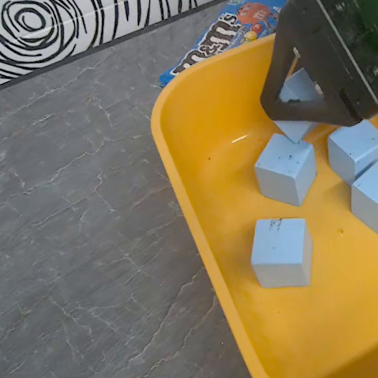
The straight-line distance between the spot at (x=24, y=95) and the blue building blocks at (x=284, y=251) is 0.287 m.
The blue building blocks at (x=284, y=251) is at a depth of 0.273 m.
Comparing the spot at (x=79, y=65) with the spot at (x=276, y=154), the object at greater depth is the spot at (x=79, y=65).
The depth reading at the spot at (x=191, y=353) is 0.292 m.
